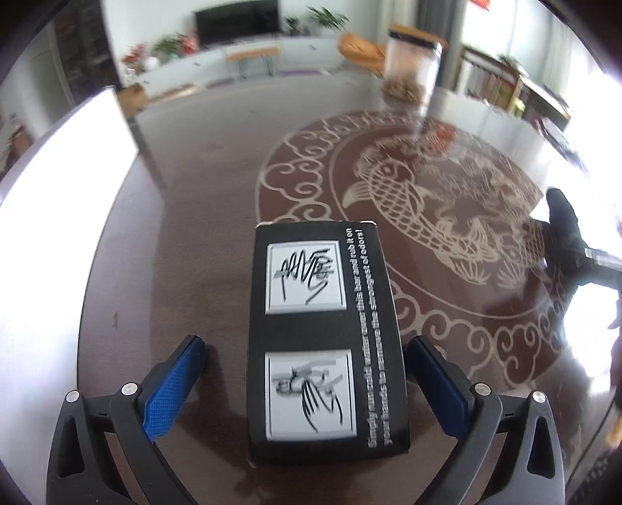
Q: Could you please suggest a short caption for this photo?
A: Gripper reaching for a black box
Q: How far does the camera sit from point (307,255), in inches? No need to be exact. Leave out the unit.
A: 4
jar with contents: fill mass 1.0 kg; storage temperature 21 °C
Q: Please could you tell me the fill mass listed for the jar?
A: 1.0 kg
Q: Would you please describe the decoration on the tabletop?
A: It has a round design with a scaly fish in the middle and a border of swirls.
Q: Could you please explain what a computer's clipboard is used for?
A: It temporarily holds copied or cut content so that it can be pasted elsewhere.
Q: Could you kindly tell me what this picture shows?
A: A gripper with two blue-padded fingers is held around a small dark carton on a shiny brown table, with a living space in the background.
